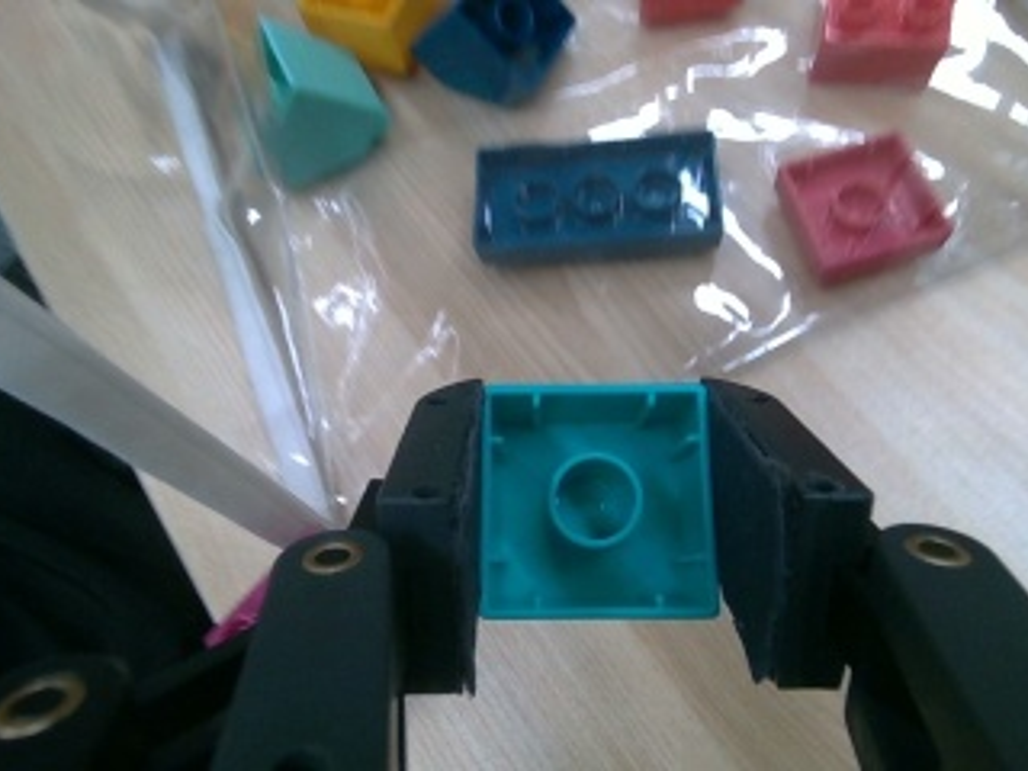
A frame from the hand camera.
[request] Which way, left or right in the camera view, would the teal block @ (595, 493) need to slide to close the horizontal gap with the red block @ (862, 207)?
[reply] Right
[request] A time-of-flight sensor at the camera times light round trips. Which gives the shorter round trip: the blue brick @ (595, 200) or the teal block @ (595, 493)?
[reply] The teal block
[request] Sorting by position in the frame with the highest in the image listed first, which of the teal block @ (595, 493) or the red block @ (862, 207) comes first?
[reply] The red block
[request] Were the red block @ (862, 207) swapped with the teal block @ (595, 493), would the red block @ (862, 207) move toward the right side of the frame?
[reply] No
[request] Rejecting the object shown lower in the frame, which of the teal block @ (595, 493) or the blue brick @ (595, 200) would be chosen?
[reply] The blue brick
